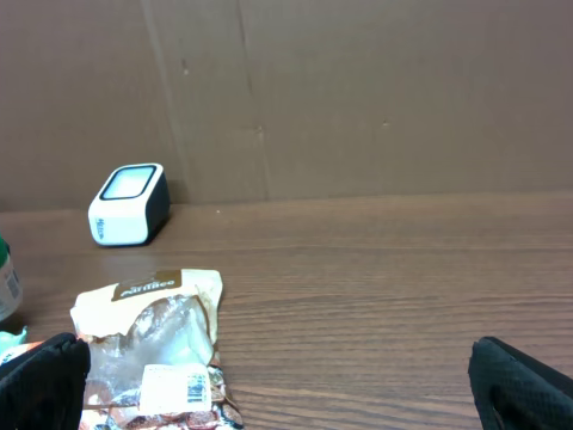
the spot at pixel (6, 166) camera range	74.7 cm
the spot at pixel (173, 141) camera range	64.8 cm
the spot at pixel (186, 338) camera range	34.4 cm
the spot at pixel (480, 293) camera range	37.9 cm
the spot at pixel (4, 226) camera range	70.5 cm
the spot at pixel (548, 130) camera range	53.0 cm
